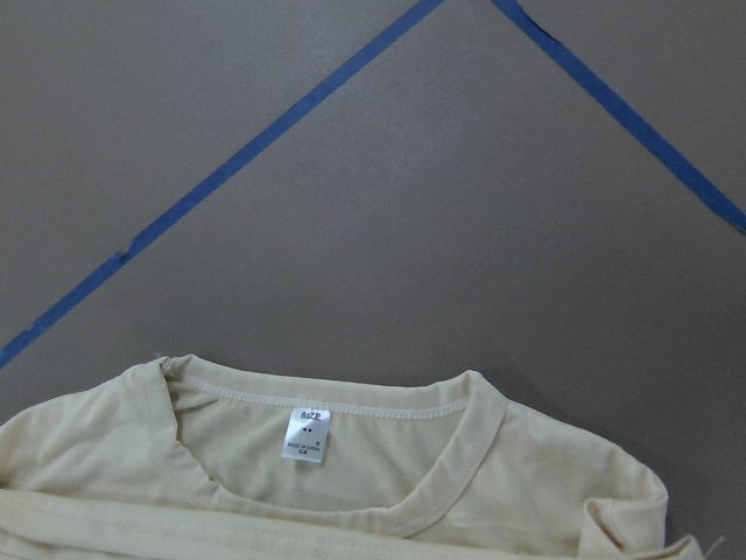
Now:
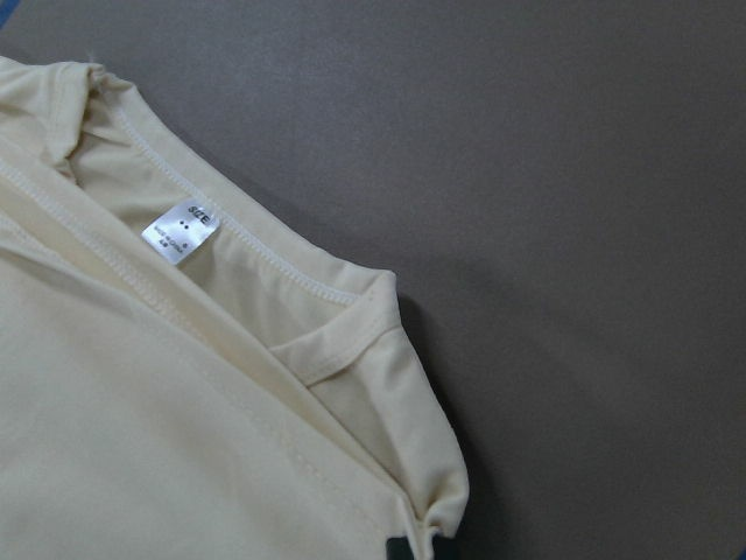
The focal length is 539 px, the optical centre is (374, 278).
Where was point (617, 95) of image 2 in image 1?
[701, 483]
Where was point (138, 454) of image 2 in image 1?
out of view
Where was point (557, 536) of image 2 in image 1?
out of view
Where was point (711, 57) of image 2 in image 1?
out of view
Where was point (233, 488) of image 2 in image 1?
out of view
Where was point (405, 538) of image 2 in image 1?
out of view
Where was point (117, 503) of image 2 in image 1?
out of view
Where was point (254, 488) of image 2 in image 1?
out of view
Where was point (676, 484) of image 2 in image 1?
out of view
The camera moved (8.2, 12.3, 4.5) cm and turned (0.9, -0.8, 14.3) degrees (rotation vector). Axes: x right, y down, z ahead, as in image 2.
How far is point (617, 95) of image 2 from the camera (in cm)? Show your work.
Same point in image 1: (701, 483)
Lens distortion: small
With the camera's turn undone = (701, 483) rotated by (-0.9, 0.8, -14.3) degrees = (755, 405)
Parallax in y = 405 - 95 = 310 px
Pixels from centre = 405 - 278 = 127 px
Depth = (focal length * move down - pixels from centre * move ahead) / parallax = (539 * 12.3 - 127 * 4.5) / 310 = (6629.7 - 571.5) / 310 = 6058.2 / 310 = 19.5 cm
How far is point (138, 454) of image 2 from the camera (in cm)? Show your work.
Same point in image 1: out of view, so can't triangulate
Estimated depth: about 19.9 cm
